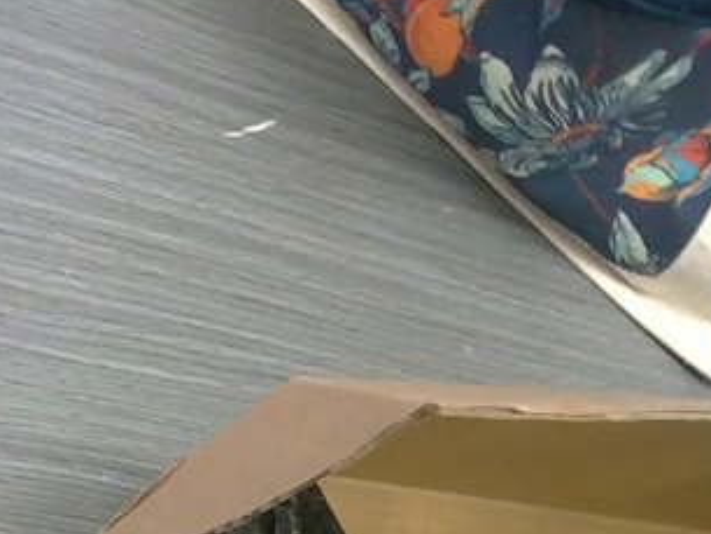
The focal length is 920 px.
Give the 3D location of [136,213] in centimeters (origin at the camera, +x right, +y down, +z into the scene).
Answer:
(-7.1, -1.7, 29.6)

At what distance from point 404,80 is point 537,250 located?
3.49 inches

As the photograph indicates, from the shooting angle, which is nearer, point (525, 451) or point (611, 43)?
point (525, 451)

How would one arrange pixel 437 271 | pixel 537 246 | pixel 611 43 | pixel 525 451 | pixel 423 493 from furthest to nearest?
pixel 537 246 > pixel 437 271 > pixel 611 43 > pixel 423 493 > pixel 525 451

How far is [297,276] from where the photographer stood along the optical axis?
0.314 metres

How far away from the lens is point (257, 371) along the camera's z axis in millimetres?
284

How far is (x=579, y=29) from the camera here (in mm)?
292

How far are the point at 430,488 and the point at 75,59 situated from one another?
0.635 ft

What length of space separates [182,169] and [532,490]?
0.160 metres

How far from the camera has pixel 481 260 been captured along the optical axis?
0.363 metres

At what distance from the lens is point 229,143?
0.334m

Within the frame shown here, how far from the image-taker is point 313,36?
1.283ft

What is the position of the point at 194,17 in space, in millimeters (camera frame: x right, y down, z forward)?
(-62, -95, 363)

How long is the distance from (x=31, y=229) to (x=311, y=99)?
135mm

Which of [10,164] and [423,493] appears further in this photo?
[10,164]

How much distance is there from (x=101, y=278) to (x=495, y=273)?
157 millimetres

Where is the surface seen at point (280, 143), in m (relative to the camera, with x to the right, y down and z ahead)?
(-0.028, -0.045, 0.347)

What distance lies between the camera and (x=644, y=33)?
28.3 centimetres

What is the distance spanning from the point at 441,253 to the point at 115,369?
0.143 meters

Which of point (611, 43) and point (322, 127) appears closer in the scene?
point (611, 43)

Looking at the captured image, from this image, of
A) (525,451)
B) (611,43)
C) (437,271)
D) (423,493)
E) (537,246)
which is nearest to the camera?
(525,451)

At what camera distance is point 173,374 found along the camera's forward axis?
0.269 m

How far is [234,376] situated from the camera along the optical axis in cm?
27.8
